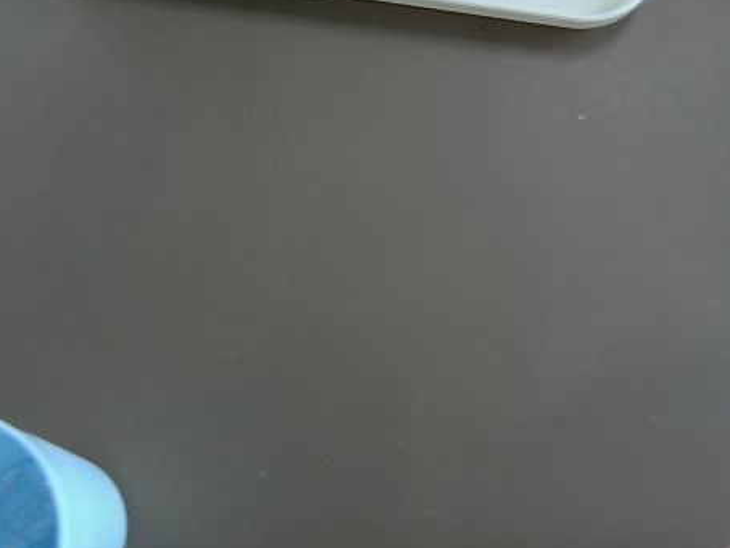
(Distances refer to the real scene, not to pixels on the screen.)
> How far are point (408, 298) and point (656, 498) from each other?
12.2 cm.
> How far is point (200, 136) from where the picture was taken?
32.8 cm.
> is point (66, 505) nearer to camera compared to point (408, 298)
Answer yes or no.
Yes.
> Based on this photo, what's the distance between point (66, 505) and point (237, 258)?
12.8 cm.
